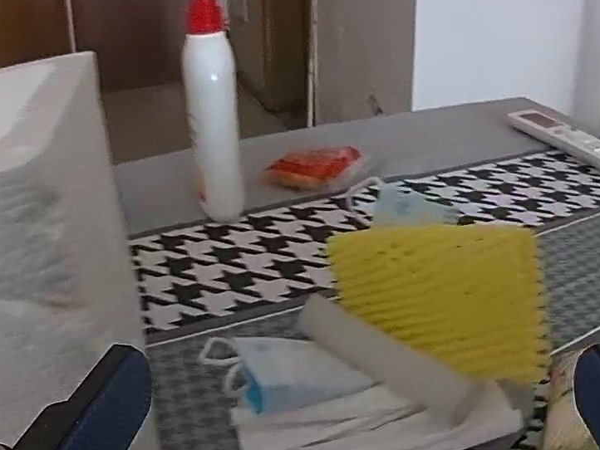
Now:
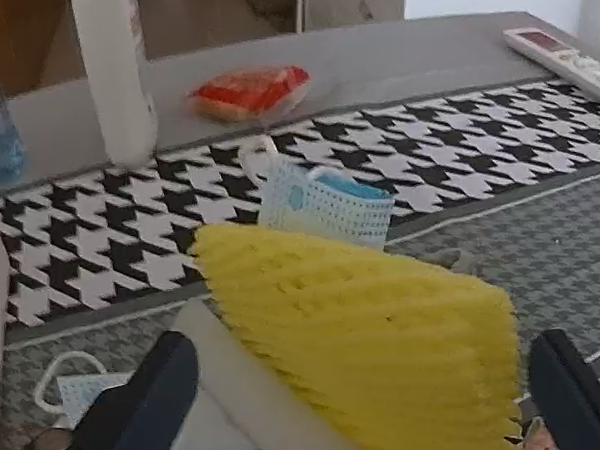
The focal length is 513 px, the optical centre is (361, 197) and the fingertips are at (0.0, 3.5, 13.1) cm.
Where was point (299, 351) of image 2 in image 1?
[409, 305]
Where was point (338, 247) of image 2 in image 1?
[441, 229]
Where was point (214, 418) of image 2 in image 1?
[342, 368]
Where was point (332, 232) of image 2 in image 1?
[433, 224]
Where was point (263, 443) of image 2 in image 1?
[381, 376]
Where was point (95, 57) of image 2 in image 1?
[205, 133]
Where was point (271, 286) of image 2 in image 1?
[390, 264]
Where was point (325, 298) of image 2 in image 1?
[431, 266]
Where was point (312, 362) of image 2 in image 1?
[418, 309]
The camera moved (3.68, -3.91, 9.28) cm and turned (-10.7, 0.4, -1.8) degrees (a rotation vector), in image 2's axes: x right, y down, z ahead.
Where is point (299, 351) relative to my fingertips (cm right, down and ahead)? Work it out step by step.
Same point in image 1: (409, 305)
Lens distortion: small
Corrected for the turn = (409, 305) rotated by (10.7, -0.4, 1.8) degrees = (403, 209)
Shift in y = 209 − 351 = -142 px
Pixels from centre = 209 − 197 = 12 px
Depth = (focal length × move down − pixels from centre × move ahead) / shift = (513 × (-3.91) − 12 × 9.28) / (-142) = (-2005.83 − 111.36) / (-142) = -2117.19 / (-142) = 14.9 cm
Right of the camera ≈ -1.9 cm
Down from the camera ≈ 4.6 cm
Offset = (right, down, depth) − fingertips = (-1.9, 4.6, 14.9) − (0.0, 3.5, 13.1) = (-1.9, 1.1, 1.8) cm
Would the fingertips close on that exact spot? maybe
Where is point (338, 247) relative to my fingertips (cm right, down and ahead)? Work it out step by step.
Same point in image 1: (441, 229)
Lens distortion: small
Corrected for the turn = (441, 229) rotated by (10.7, -0.4, 1.8) degrees = (438, 135)
Shift in y = 135 − 247 = -112 px
Pixels from centre = 135 − 197 = -62 px
Depth = (focal length × move down − pixels from centre × move ahead) / shift = (513 × (-3.91) − (-62) × 9.28) / (-112) = (-2005.83 − (-575.36)) / (-112) = -1430.47 / (-112) = 12.8 cm
Right of the camera = (x − centre x) × depth / focal length = (338 − 361) × 12.8 / 513 = -0.6 cm
Down from the camera = (y − centre y) × depth / focal length = (247 − 197) × 12.8 / 513 = 1.2 cm
Offset = (right, down, depth) − fingertips = (-0.6, 1.2, 12.8) − (0.0, 3.5, 13.1) = (-0.6, -2.3, -0.3) cm
Would the fingertips close on that exact spot? no
